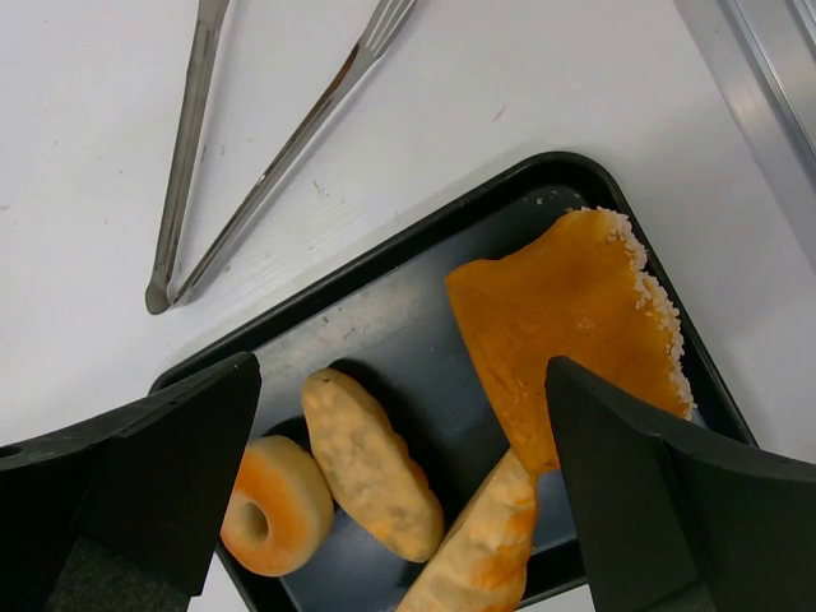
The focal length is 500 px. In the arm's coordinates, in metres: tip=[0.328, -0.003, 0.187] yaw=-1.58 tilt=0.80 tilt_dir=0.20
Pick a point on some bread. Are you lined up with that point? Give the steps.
Bread: at (574, 296)
Where the gripper would land if lowered straight down: (468, 307)
Error right in the image ≈ 0.055 m
Error up in the image ≈ 0.018 m
Image right, in the arm's axes = (cos(yaw), sin(yaw)) = (cos(-1.58), sin(-1.58)) = (-0.009, -1.000)
Image up, in the arm's axes = (-sin(yaw), cos(yaw)) = (1.000, -0.009)
Move = error right × image right + error up × image up = 0.055 × (-0.009, -1.000) + 0.018 × (1.000, -0.009) = (0.018, -0.055) m
Target = tip + move = (0.328, -0.003) + (0.018, -0.055) = (0.346, -0.058) m
Length of the move = √(0.018² + (-0.055)²) = 0.058 m
Lined up (within 0.02 m)? 0.058 ≥ 0.02, so no
